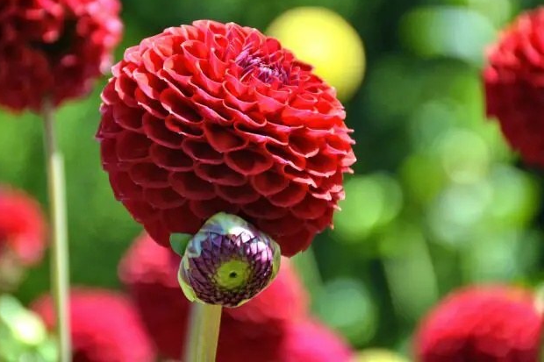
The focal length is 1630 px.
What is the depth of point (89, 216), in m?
1.07
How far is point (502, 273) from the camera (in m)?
1.10
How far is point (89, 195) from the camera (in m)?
1.07
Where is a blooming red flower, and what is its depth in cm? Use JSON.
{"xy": [224, 135], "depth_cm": 40.8}
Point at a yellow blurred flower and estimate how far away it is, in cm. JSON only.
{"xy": [324, 46], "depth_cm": 94.3}
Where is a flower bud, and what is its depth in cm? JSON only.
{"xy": [228, 262], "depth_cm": 39.4}
